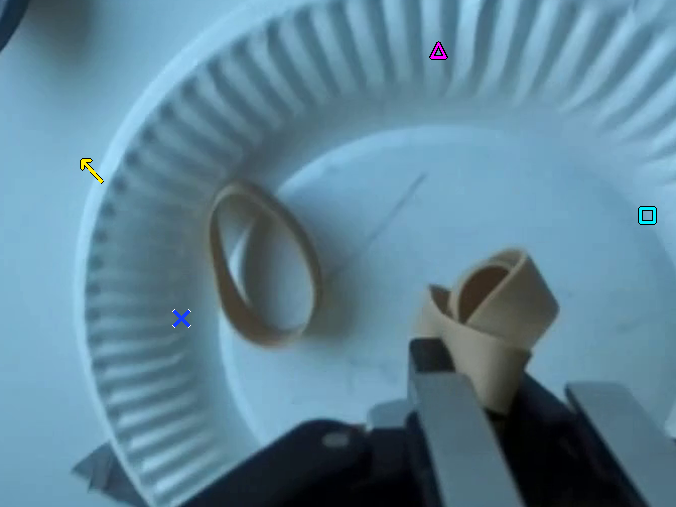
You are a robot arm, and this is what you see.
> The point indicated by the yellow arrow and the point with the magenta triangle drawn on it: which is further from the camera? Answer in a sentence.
Of the point indicated by the yellow arrow and the point with the magenta triangle drawn on it, the more distant from the viewpoint is the point indicated by the yellow arrow.
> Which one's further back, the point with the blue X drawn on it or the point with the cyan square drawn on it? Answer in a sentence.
Given the point with the blue X drawn on it and the point with the cyan square drawn on it, the farther one from the lens is the point with the blue X drawn on it.
